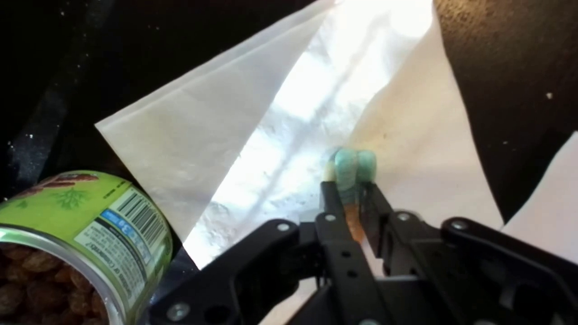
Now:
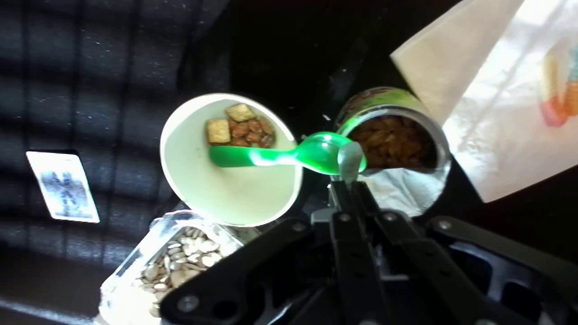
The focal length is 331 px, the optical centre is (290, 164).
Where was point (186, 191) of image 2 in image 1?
out of view
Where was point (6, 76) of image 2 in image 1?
out of view
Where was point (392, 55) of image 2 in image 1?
[99, 125]
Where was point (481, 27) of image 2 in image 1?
[228, 109]
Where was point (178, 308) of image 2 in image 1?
on the gripper
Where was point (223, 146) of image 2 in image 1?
out of view
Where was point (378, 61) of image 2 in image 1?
[83, 130]
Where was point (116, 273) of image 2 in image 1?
out of view
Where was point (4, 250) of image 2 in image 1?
out of view
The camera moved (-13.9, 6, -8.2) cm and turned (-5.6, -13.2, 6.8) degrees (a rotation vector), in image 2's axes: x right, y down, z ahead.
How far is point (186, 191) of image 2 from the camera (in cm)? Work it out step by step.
Match in image 1: out of view, so can't triangulate
Estimated depth ≈ 28.0 cm
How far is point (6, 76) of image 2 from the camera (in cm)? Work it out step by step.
Match in image 1: out of view, so can't triangulate
Estimated depth ≈ 33.6 cm
